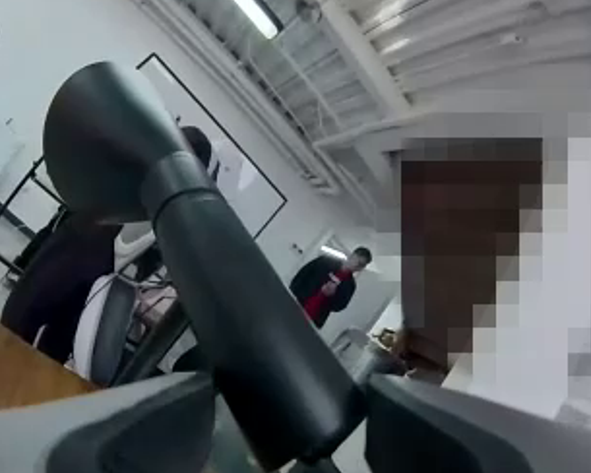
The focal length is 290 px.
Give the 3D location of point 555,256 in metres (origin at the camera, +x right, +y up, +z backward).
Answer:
(1.229, -0.101, -1.127)

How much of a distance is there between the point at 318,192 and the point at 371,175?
94.8cm

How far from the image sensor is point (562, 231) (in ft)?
3.77

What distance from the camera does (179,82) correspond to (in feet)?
4.64

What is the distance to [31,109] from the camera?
2.11m

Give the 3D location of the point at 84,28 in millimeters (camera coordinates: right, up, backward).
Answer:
(-2127, 2098, -2182)

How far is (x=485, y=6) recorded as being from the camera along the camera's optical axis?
3.794 ft

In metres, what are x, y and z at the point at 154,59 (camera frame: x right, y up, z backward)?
(-0.743, 0.932, -1.310)

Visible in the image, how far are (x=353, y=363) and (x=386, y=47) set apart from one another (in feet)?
7.94

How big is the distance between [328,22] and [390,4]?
0.42 m

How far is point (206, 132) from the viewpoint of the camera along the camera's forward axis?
157.0 centimetres

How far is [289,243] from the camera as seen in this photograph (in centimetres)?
374.1

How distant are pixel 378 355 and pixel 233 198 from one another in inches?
64.97

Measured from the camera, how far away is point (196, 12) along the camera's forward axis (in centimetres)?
268.1

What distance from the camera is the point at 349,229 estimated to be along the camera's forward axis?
4200 millimetres

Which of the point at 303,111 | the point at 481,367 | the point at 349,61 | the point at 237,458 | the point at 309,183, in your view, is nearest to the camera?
the point at 481,367

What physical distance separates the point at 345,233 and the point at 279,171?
1.36 m

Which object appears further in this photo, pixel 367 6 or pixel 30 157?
pixel 30 157

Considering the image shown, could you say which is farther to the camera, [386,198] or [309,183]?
[309,183]

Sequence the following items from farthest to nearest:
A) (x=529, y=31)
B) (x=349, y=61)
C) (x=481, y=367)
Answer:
(x=349, y=61), (x=529, y=31), (x=481, y=367)

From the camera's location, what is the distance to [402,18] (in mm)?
1538

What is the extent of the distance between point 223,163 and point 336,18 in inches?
49.50
